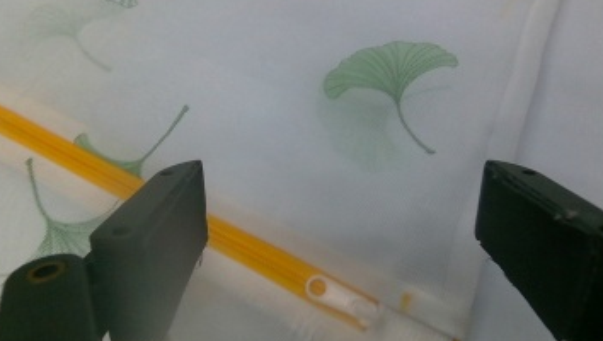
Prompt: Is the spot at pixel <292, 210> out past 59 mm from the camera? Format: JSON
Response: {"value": true}

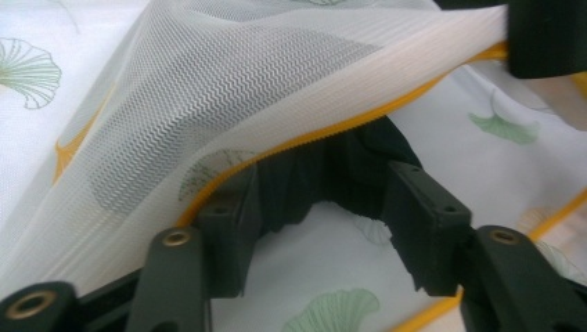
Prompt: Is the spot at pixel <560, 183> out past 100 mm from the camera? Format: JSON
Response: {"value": true}

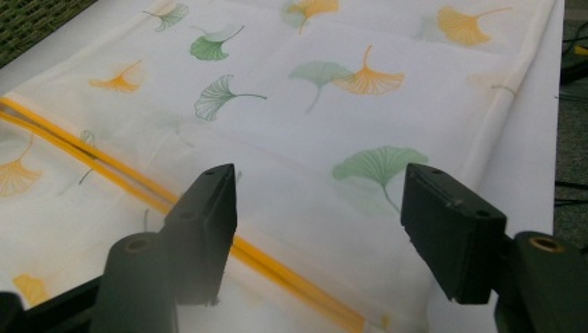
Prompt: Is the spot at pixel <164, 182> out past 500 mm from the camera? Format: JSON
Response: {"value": false}

